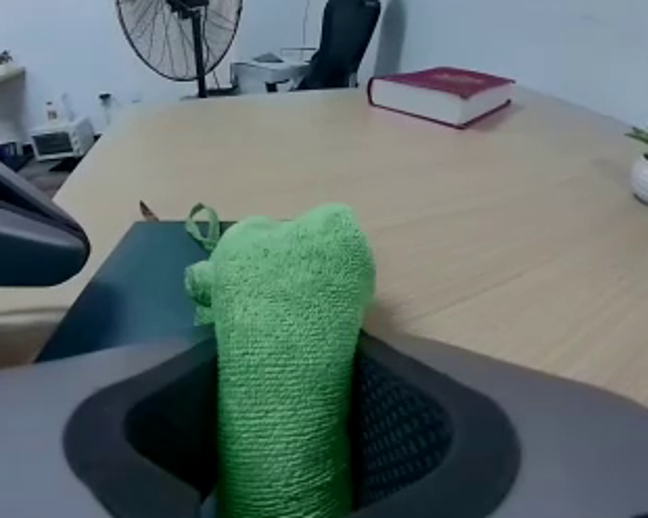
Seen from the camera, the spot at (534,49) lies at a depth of 722 millimeters.
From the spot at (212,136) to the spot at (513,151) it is 391 millimeters.
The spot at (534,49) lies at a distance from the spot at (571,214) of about 836 millimeters.
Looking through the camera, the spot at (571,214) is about 254 millimeters away.
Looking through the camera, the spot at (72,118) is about 1934 millimeters away.
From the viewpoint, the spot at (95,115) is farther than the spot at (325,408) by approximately 1913 millimeters.
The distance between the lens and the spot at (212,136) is 371 millimeters.
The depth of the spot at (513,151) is 362 millimeters.
